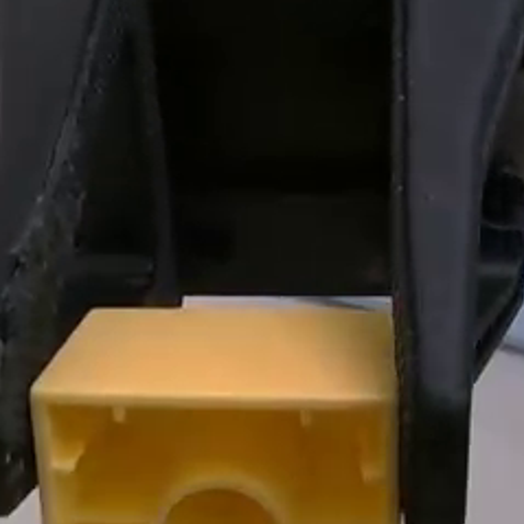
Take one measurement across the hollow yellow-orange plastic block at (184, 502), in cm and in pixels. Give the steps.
Physical size: about 3.1 cm
Endpoints: (42, 502), (395, 502)
Size in pixels = 395 - 42 = 353 px
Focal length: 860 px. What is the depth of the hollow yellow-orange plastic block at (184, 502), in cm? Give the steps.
Distance = focal length * physical size / size in pixels = 860 * 3.1 / 353 = 7.6 cm
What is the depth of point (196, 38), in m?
0.132
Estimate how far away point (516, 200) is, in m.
0.126
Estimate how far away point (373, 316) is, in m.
0.084
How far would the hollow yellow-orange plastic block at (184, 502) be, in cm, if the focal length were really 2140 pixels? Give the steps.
Distance = focal length * physical size / size in pixels = 2140 * 3.1 / 353 = 18.8 cm
